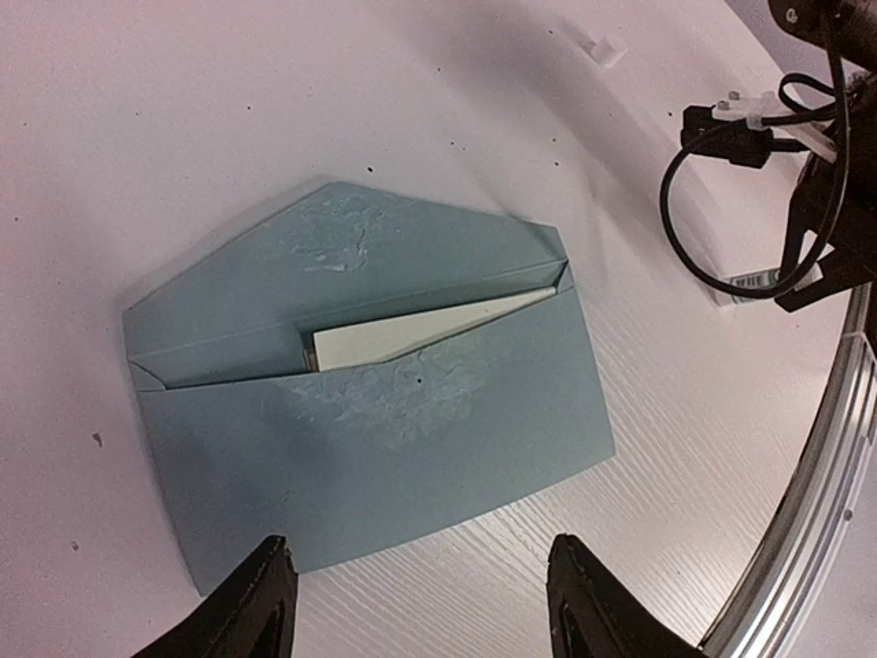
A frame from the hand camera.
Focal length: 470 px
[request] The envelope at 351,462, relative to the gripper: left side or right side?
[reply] left
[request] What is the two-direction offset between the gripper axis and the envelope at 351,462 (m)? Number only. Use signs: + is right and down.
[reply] [-0.032, 0.052]
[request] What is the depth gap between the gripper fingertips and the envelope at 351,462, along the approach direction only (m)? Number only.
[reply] 0.089
